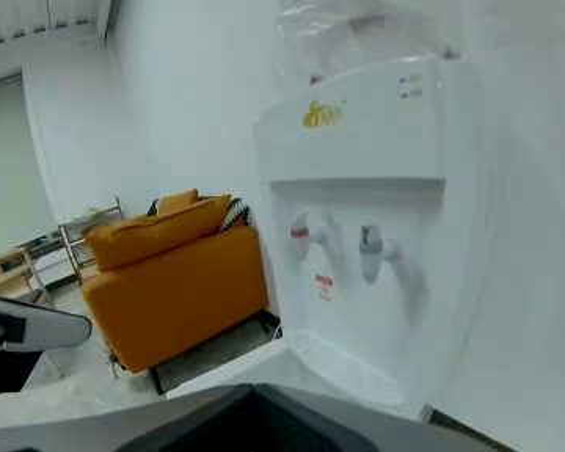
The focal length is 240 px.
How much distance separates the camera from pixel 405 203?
0.797 feet

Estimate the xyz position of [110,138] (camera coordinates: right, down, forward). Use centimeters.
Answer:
(-185.4, -104.2, 222.7)

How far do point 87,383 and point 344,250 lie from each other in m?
1.271

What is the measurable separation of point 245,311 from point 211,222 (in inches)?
16.09

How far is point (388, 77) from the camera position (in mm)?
192

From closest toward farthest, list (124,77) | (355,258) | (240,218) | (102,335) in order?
(355,258) < (102,335) < (240,218) < (124,77)

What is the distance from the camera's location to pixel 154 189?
1997mm

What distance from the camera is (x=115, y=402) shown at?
2.142 ft

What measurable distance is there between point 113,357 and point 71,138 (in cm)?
255.7

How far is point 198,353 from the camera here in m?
0.944

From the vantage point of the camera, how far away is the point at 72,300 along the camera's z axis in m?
1.616

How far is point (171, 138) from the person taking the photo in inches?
54.66

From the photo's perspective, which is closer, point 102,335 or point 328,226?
point 328,226

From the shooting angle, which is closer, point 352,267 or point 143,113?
point 352,267

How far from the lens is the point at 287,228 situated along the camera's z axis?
38.5 centimetres

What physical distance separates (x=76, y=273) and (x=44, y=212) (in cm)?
79.8

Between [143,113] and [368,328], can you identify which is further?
[143,113]

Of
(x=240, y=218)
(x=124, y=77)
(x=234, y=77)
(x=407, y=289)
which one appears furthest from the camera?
(x=124, y=77)

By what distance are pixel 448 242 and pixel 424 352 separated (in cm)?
13.0

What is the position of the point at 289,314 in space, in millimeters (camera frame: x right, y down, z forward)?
(16, 167, 429)

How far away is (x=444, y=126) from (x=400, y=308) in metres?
0.206

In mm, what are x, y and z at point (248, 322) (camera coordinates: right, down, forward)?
(-171, 500, 1156)

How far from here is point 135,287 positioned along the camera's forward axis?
0.651 m
